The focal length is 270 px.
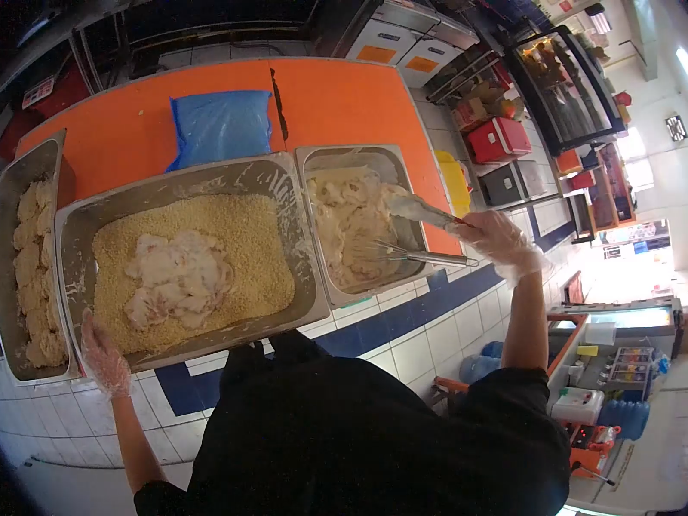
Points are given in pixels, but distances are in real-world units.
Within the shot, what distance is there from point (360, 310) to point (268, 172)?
3.521 feet

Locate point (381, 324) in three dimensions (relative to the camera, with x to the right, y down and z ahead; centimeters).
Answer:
(21.5, 38.3, 148.8)

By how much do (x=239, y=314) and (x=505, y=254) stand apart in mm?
497

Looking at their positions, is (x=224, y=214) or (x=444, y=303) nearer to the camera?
(x=224, y=214)

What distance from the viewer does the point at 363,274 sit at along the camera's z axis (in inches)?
23.69

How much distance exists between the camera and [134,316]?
14.68 inches

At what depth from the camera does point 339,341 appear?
1.367 meters

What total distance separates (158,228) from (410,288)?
1.394 metres

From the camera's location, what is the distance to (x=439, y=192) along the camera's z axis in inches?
30.59

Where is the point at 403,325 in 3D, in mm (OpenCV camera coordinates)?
(354, 403, 1527)

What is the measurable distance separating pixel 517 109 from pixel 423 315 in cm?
174.4

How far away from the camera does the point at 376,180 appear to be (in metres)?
0.632

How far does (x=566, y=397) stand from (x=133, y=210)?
2017 mm

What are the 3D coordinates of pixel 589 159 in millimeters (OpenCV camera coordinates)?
(1549, -633, 1050)

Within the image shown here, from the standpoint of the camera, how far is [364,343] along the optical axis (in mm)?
1415

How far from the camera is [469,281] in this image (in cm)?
177.2

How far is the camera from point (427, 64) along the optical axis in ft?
4.433

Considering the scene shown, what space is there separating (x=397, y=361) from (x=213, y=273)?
4.157 feet

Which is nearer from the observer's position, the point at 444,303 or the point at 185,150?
the point at 185,150

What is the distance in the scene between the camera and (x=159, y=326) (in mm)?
407
